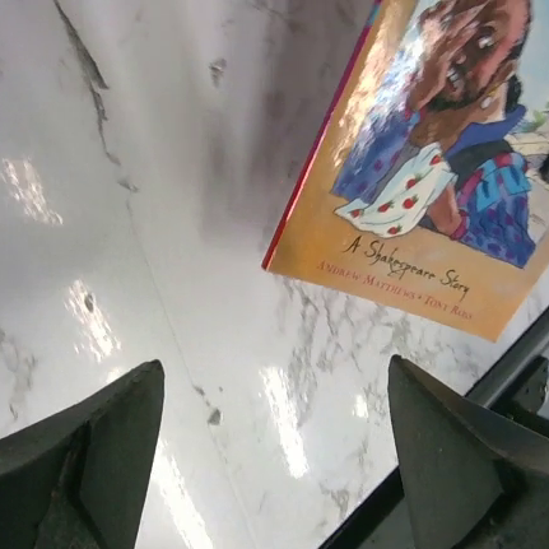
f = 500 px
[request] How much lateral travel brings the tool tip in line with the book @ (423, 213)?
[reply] Right 6.0 cm
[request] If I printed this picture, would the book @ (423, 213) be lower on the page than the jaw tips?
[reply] No
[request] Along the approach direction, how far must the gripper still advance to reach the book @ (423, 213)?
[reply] About 7.9 cm
